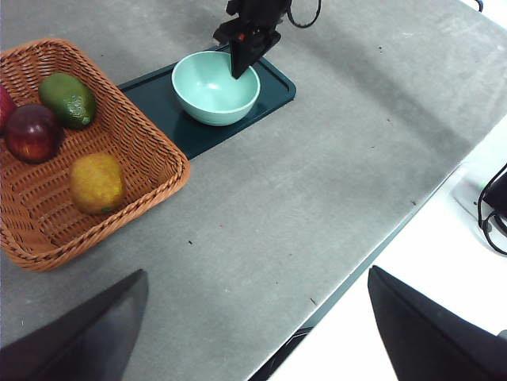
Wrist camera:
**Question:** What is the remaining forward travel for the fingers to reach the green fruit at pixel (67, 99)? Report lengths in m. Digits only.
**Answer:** 0.339

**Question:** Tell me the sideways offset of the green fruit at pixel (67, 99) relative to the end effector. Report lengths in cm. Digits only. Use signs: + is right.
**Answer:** -23.1

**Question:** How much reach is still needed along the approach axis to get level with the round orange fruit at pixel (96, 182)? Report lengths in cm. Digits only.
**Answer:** 25.9

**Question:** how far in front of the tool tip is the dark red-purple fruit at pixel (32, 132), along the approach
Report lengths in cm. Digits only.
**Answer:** 29.1

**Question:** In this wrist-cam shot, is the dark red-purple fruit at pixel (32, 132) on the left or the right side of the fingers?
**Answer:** left

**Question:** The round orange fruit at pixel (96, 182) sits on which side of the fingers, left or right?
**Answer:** left

